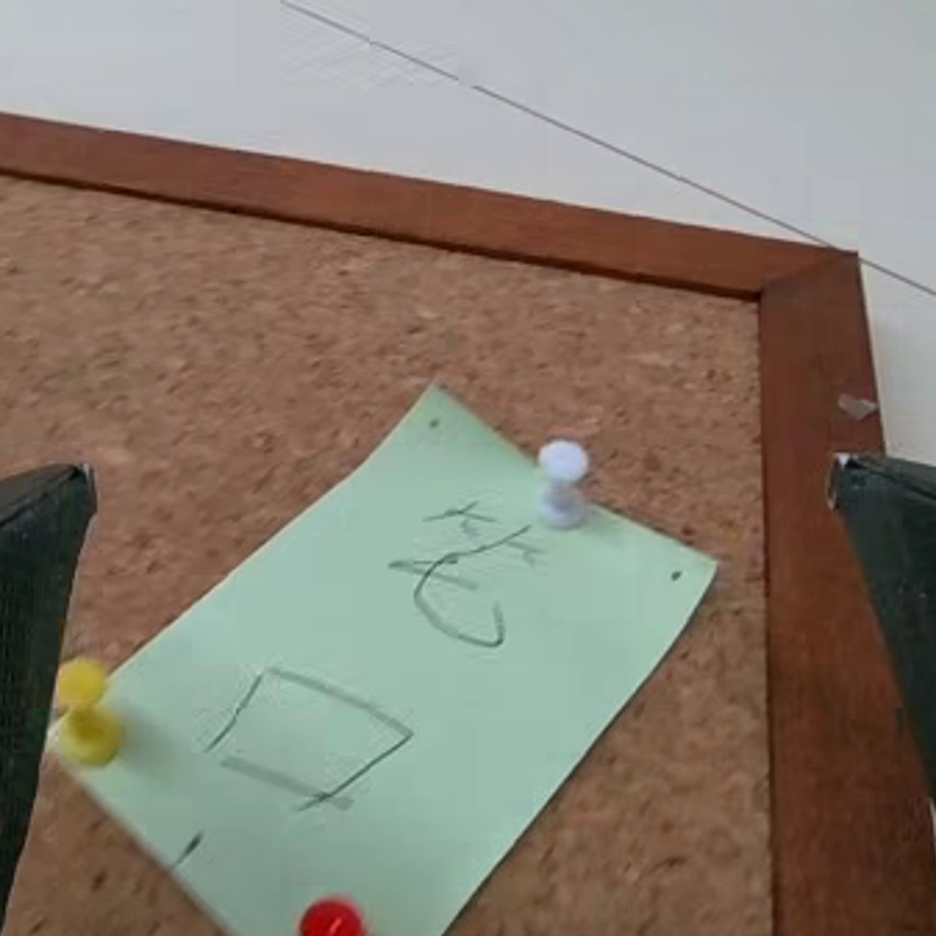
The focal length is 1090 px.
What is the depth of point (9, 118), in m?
0.219
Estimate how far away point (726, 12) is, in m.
0.291
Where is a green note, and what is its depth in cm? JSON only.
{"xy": [412, 704], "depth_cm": 13.3}
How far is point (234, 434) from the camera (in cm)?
16.5
